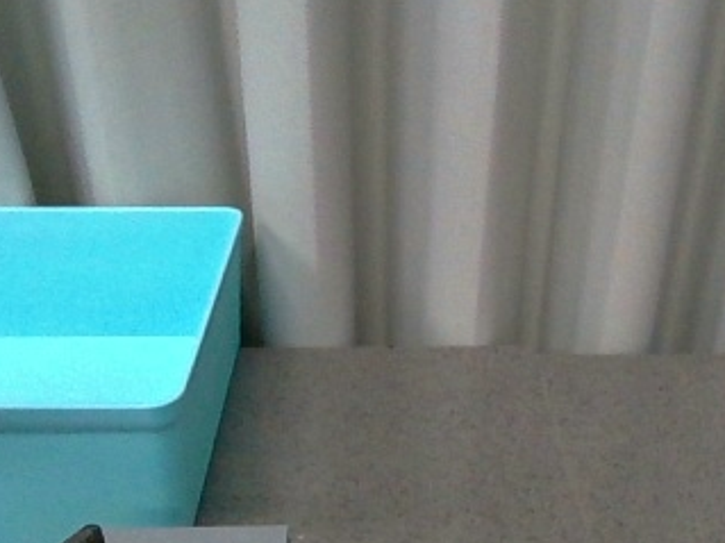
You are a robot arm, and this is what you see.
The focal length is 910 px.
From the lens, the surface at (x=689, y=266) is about 66cm away.
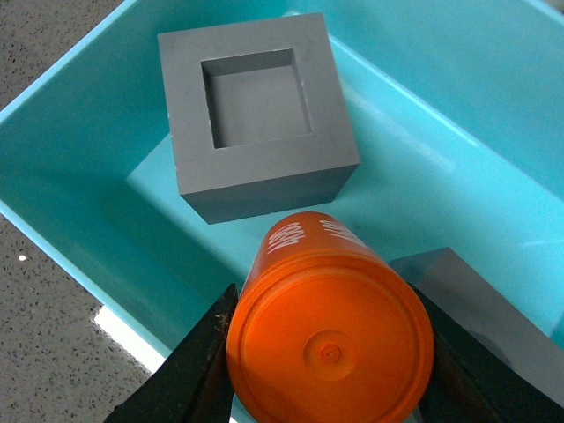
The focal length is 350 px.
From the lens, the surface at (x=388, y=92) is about 27cm away.
